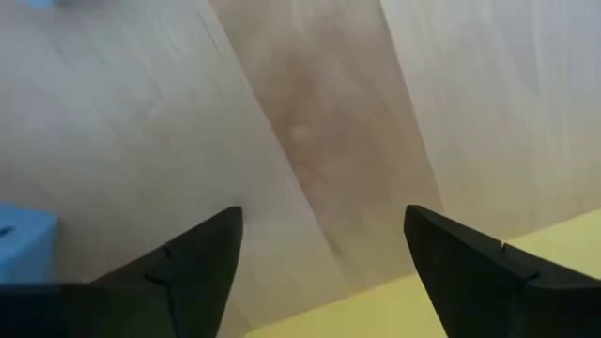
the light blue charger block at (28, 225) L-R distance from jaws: 97 millimeters to the left
